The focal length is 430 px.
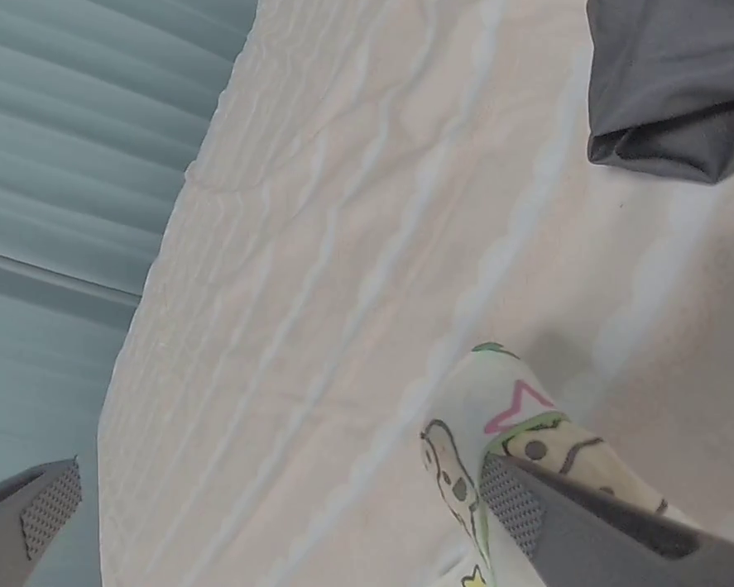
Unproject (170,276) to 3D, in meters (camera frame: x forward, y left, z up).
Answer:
(0.756, 0.372, 0.028)

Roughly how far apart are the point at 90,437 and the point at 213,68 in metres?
1.316

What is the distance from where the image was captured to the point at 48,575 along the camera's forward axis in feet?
4.699

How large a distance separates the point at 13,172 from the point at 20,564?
1231mm

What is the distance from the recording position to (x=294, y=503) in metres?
0.291

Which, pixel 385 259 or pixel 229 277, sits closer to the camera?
pixel 385 259

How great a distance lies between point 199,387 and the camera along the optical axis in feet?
1.595

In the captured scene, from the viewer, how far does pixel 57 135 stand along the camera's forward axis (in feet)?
2.899

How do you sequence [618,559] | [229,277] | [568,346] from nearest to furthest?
[618,559] → [568,346] → [229,277]

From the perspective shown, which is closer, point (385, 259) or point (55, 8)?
point (385, 259)

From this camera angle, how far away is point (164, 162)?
1062mm

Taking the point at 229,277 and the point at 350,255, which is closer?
the point at 350,255

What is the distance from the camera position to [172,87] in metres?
0.993

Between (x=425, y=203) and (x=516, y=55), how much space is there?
0.103 metres

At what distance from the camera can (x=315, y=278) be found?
1.129 ft

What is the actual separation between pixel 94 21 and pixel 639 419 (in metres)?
1.271

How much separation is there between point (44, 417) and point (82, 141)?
3.098ft

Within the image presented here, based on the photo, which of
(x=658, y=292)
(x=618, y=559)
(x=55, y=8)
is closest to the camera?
(x=618, y=559)

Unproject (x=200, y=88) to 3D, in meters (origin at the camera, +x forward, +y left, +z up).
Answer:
(1.031, 0.442, 0.567)

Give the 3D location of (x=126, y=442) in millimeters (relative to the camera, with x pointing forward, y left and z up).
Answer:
(729, 454, -304)

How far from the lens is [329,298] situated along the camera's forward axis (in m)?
0.322

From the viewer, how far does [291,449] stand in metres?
0.310

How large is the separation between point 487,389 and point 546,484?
4.7 centimetres
